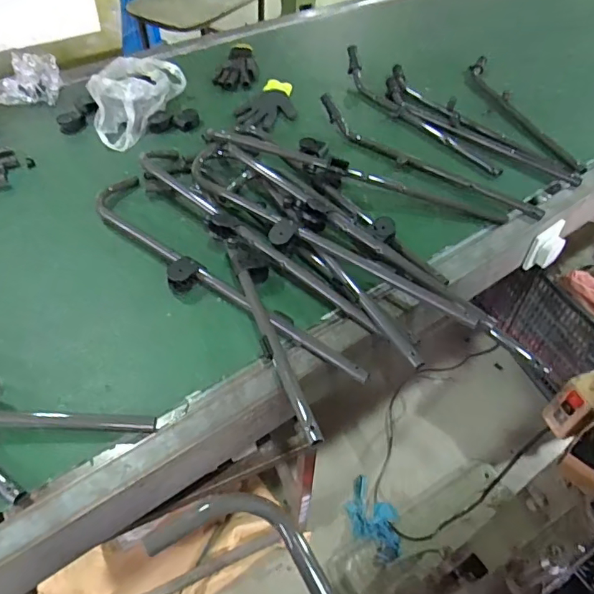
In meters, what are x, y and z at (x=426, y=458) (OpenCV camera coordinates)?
(0.402, 0.502, 1.509)

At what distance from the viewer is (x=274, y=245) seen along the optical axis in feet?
2.708

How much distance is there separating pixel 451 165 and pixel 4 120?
3.369ft

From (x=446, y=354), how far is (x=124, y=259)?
131.6cm

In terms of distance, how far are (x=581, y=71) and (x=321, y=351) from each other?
1.433 meters

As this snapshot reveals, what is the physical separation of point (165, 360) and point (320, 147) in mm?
589

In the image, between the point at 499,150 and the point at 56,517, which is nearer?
the point at 56,517

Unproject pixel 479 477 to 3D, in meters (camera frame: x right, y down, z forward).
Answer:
(0.528, 0.523, 1.401)

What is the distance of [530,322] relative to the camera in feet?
5.403

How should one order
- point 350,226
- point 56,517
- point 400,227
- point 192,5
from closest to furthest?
point 56,517 < point 350,226 < point 400,227 < point 192,5

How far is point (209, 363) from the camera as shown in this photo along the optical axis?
73.1 cm

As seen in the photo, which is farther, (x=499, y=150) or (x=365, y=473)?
(x=365, y=473)

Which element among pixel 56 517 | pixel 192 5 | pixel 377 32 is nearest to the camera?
pixel 56 517

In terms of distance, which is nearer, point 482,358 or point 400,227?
point 400,227

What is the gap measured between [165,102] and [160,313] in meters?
0.659

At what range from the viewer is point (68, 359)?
0.745 meters

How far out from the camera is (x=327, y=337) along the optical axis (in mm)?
735

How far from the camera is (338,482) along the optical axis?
1476 mm

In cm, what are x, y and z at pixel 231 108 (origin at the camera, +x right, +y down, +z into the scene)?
(-16.1, -46.8, 120.9)

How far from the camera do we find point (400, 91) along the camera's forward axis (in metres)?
1.241

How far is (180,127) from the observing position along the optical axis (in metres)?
1.134

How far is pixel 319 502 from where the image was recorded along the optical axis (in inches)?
57.62

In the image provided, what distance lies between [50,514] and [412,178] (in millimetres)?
860
